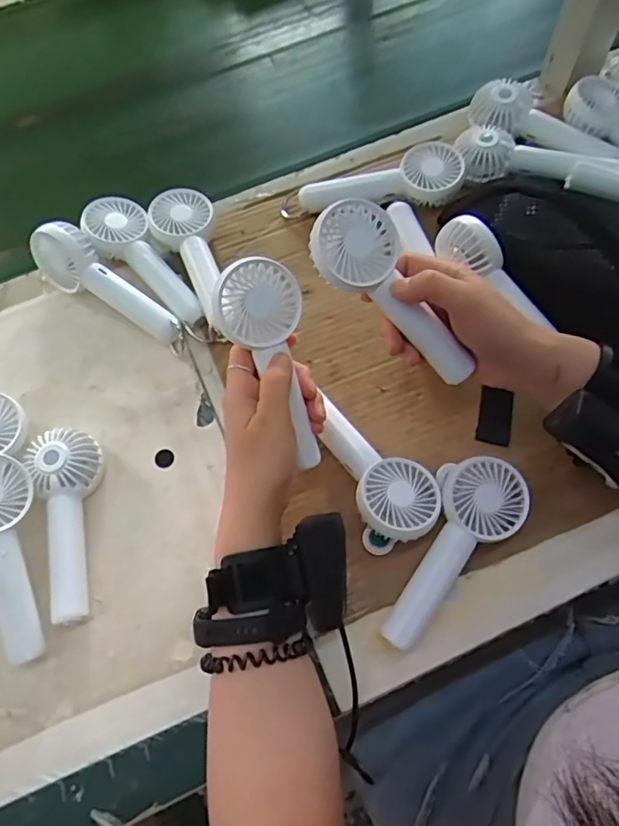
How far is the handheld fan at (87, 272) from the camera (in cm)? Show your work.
Endpoints: (40, 226), (173, 346)
Real size ≈ 15.4 cm
Size in the image = sqrt((173 - 40)^2 + (346 - 226)^2) = 179 px
Focal length ≈ 560 px
Depth = focal length * real size / size in the image = 560 * 15.4 / 179 = 48.2 cm
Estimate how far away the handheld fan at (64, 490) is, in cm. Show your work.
Endpoints: (53, 428), (86, 618)
Real size ≈ 14.2 cm
Size in the image = sqrt((86 - 53)^2 + (618 - 428)^2) = 193 px
Depth = focal length * real size / size in the image = 560 * 14.2 / 193 = 41.2 cm
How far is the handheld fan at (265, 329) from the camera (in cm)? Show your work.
Endpoints: (278, 261), (300, 467)
Real size ≈ 14.1 cm
Size in the image = sqrt((300 - 278)^2 + (467 - 261)^2) = 207 px
Depth = focal length * real size / size in the image = 560 * 14.1 / 207 = 38.1 cm
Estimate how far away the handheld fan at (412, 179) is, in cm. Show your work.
Endpoints: (300, 188), (464, 178)
Real size ≈ 15.2 cm
Size in the image = sqrt((464 - 300)^2 + (188 - 178)^2) = 164 px
Depth = focal length * real size / size in the image = 560 * 15.2 / 164 = 51.9 cm
